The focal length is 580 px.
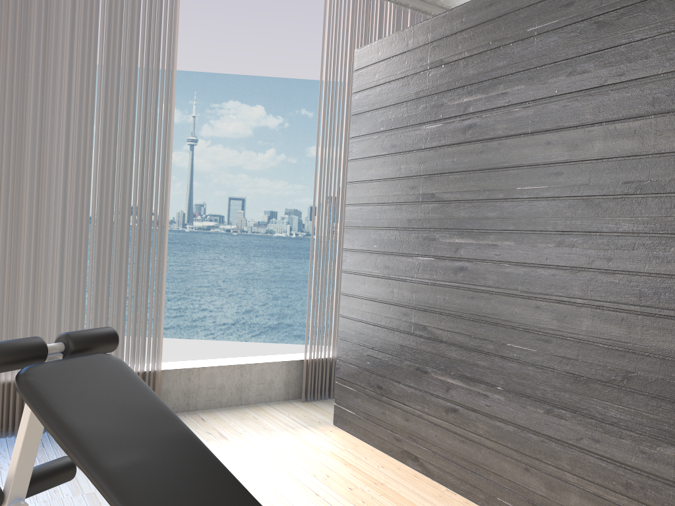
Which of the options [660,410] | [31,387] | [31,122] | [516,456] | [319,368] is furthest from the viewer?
[319,368]

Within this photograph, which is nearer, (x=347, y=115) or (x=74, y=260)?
(x=74, y=260)

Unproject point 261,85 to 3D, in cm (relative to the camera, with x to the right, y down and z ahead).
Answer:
(-419, -919, 3214)

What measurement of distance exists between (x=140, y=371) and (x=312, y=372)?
1.11 metres

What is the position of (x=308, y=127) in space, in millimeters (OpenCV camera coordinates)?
(-1585, -6943, 32319)

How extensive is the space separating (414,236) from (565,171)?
0.85m

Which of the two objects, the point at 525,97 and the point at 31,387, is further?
the point at 525,97

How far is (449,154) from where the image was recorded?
2.63m

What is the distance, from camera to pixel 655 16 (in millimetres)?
1865

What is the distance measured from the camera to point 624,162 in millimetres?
1936

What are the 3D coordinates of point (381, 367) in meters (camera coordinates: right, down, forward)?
(0.22, 0.59, 3.00)

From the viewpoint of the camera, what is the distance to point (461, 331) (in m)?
2.53

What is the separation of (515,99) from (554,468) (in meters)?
1.41

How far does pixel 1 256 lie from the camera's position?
2825mm

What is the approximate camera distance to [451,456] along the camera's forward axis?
2558 mm

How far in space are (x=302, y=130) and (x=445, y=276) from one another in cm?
3056

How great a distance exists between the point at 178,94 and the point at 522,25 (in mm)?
32047

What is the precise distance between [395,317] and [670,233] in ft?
4.55

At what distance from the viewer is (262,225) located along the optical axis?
32.3 m

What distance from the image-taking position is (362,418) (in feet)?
10.2

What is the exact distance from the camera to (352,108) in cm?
331

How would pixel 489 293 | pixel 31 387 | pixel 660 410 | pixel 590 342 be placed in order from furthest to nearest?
pixel 489 293
pixel 590 342
pixel 660 410
pixel 31 387

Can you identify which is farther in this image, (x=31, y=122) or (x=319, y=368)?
(x=319, y=368)
